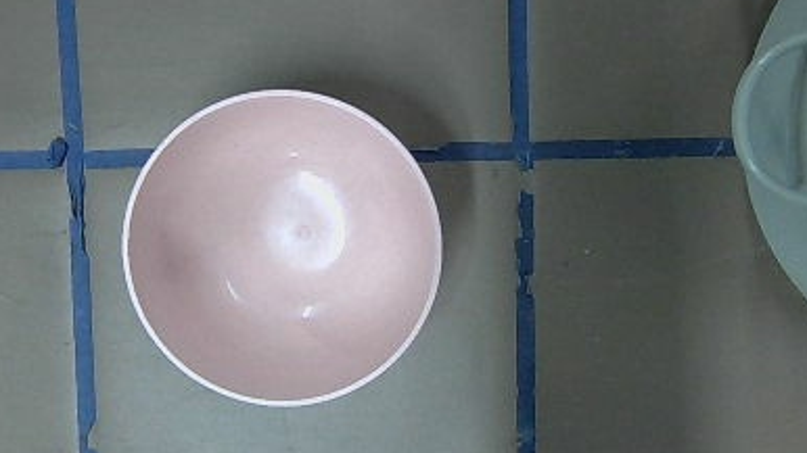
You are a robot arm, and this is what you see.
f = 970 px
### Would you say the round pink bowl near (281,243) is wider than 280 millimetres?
No

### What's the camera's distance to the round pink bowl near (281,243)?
Maybe 0.51 metres.

